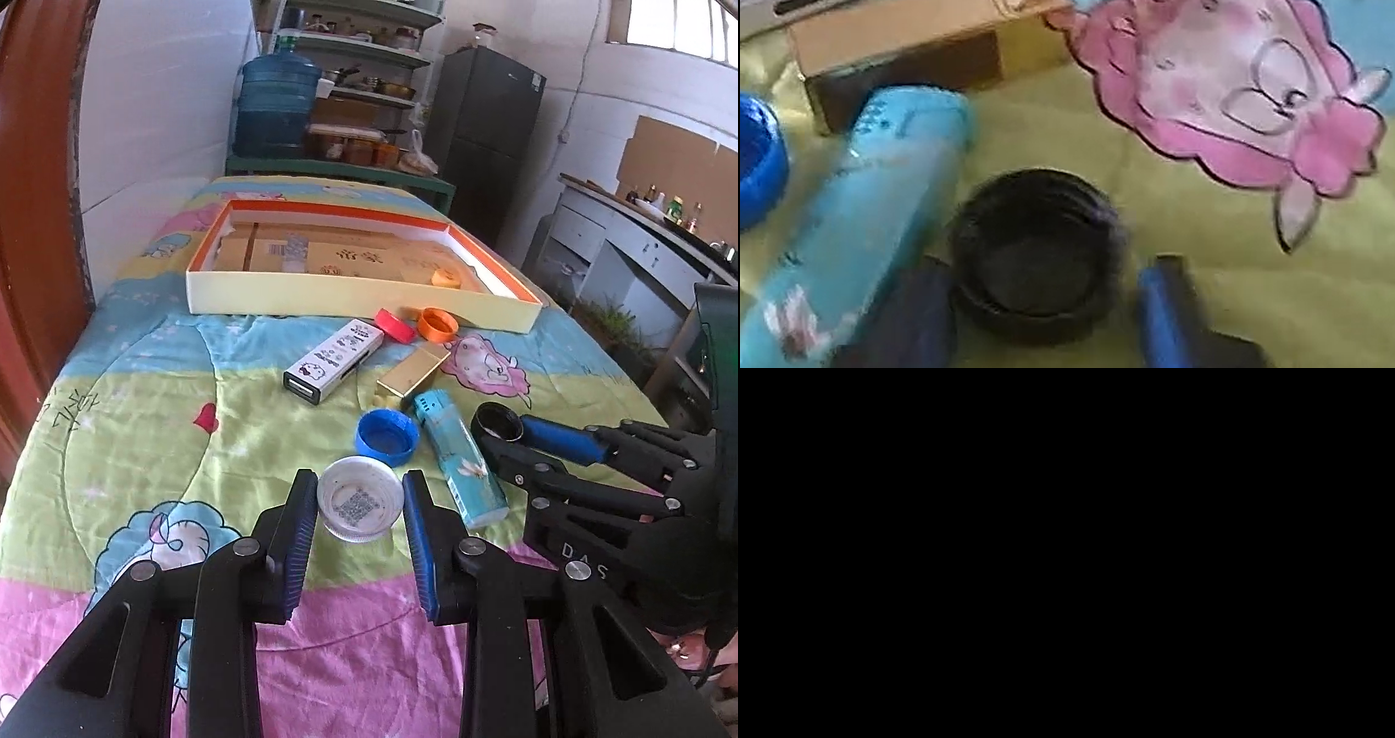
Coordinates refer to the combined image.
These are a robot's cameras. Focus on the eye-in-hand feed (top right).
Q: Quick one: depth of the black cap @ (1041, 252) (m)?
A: I'd say 0.128 metres.
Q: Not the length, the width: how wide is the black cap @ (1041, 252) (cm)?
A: About 2.9 centimetres across.
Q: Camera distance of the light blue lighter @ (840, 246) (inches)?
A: Its depth is about 4.9 inches.
